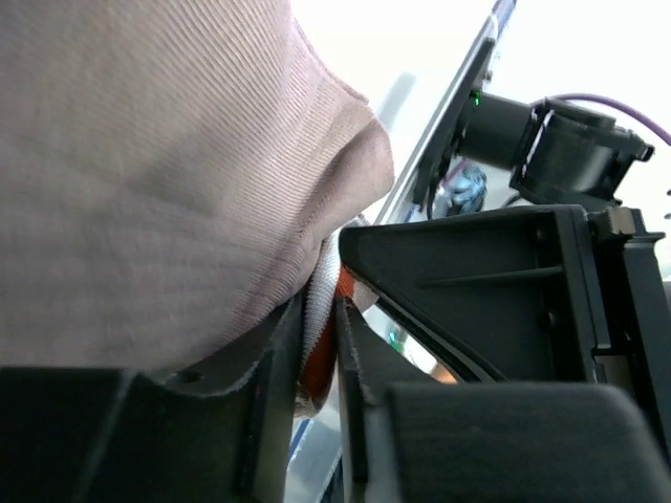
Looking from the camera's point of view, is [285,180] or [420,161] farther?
[420,161]

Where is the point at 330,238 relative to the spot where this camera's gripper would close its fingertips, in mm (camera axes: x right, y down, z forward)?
(5, -24, 4)

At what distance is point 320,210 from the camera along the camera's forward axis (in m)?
0.137

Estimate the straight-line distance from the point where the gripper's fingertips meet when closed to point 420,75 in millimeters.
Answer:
162

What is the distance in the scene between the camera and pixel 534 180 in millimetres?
362

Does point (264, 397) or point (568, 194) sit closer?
point (264, 397)

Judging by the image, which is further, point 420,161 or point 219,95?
point 420,161

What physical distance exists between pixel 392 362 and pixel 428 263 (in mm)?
73

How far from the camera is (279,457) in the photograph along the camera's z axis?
0.092 meters

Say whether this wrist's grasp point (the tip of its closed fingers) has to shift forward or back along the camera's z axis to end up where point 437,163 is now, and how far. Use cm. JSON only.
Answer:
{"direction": "forward", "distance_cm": 20.9}

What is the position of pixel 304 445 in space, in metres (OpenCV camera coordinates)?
(-0.021, 0.139, 0.296)

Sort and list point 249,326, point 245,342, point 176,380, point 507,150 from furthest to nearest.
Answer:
point 507,150
point 249,326
point 245,342
point 176,380

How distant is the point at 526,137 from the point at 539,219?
0.259 meters

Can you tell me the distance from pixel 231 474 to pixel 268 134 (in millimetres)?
73

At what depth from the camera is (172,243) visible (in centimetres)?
8.8

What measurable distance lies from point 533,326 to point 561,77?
61.4 centimetres

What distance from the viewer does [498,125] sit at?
36.9 cm

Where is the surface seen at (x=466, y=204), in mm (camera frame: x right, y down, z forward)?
(284, -106, 881)

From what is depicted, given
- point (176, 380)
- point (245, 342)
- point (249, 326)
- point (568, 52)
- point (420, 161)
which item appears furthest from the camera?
point (568, 52)

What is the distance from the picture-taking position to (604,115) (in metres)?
0.331

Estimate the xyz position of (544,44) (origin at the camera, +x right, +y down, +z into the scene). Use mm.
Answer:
(305, -304, 588)

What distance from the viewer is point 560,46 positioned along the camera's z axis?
581 millimetres

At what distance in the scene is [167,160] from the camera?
0.255ft

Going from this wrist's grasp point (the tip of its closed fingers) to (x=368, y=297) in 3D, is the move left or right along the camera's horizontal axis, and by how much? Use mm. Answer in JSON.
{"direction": "right", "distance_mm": 20}

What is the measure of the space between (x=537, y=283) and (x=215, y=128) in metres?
0.120

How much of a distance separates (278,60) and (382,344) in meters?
0.068

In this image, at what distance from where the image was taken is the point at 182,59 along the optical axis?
0.229ft
